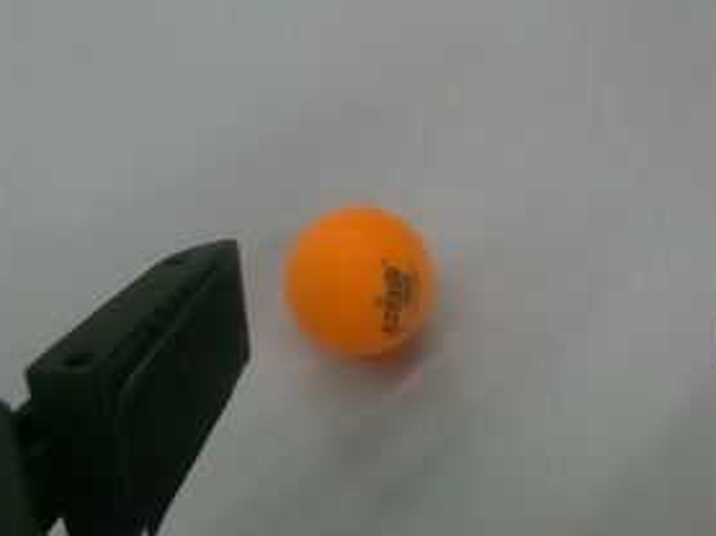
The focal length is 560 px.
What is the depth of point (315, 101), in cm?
21.6
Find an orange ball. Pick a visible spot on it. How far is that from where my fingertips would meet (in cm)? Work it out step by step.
Where the fingertips would meet: at (480, 266), depth ≈ 11.4 cm
Orange ball: at (359, 274), depth ≈ 13.6 cm
Ahead = object depth − fingertip depth = 13.6 − 11.4 = 2.2 cm
Right of the fingertips ≈ -2.7 cm
Down from the fingertips ≈ 0.3 cm
Straight-line distance = √(ahead² + right² + down²) = √(2.2² + (-2.7)² + 0.3²) = 3.5 cm
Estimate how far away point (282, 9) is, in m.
0.243
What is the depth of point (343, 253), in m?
0.137
